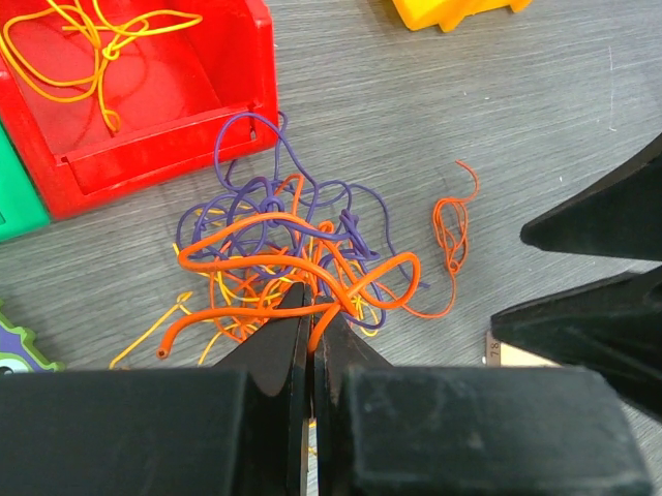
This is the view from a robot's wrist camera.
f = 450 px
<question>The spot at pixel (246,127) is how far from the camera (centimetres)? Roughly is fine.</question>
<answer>23 cm</answer>
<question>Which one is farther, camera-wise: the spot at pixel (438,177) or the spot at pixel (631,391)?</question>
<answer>the spot at pixel (438,177)</answer>
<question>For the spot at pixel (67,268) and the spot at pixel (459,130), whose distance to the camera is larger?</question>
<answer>the spot at pixel (459,130)</answer>
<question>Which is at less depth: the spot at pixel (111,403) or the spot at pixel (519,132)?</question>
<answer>the spot at pixel (111,403)</answer>
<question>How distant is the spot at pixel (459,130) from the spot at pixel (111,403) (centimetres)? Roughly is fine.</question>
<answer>35 cm</answer>
